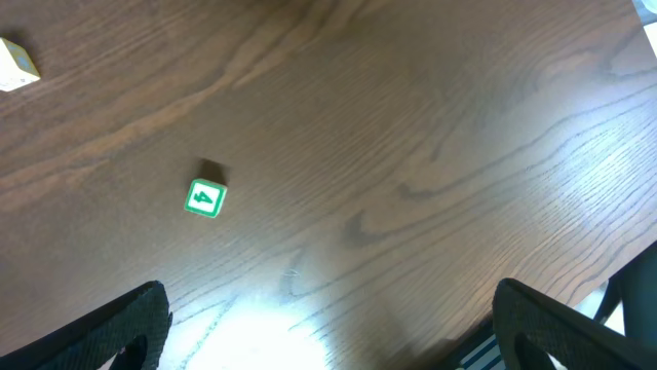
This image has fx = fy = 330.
(1) The block @ (206, 195) - right of the hand or not? Write 1 for yes and 0 for no.
Solution: 0
(2) how far ahead of the gripper tips is the block @ (206, 195) along its axis
(in m)
Solution: 0.202 metres
